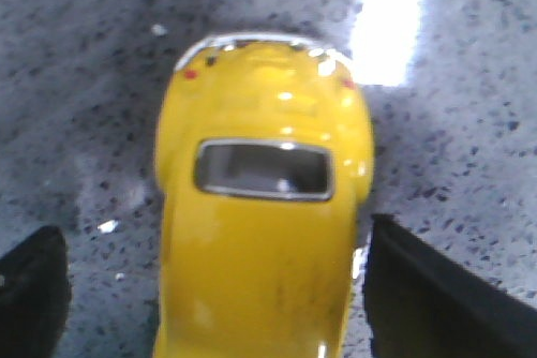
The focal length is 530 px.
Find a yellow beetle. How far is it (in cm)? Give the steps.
Position in the image: (265, 150)
Edge pixels: (163, 223), (355, 228)
Apparent size = sqrt((355 - 163)**2 + (228 - 223)**2) = 192 px
Physical size ~ 3.5 cm
Depth = focal length * physical size / apparent size = 530 * 3.5 / 192 = 9.7 cm
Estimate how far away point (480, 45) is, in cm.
11.2
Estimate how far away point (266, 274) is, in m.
0.094
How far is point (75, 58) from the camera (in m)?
0.121
